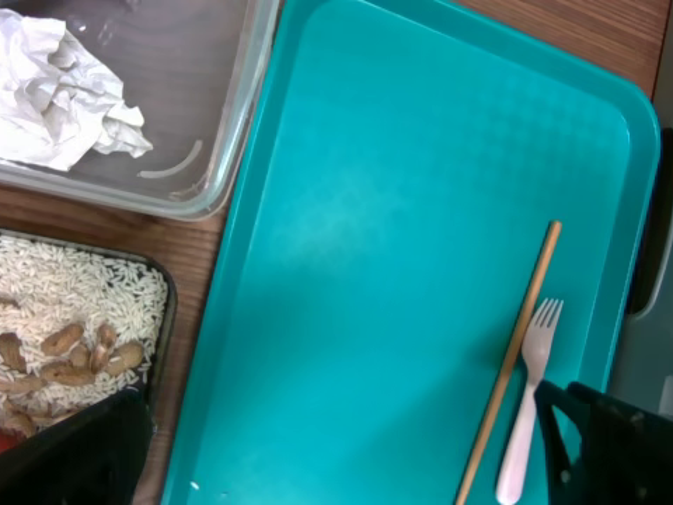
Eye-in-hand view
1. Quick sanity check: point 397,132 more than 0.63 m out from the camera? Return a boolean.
false
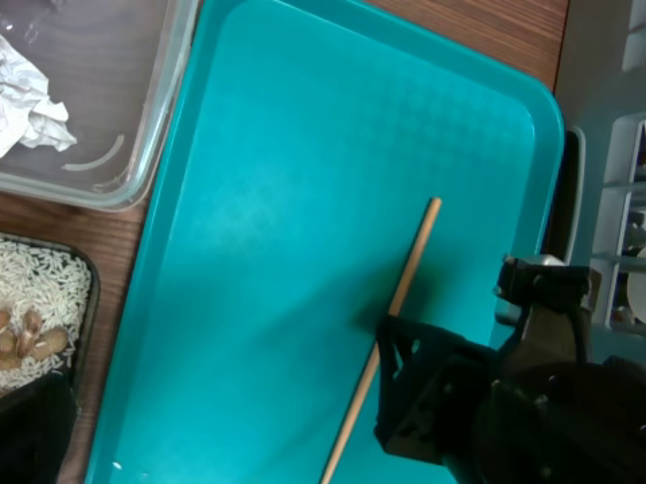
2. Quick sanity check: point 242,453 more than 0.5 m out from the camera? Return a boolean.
false
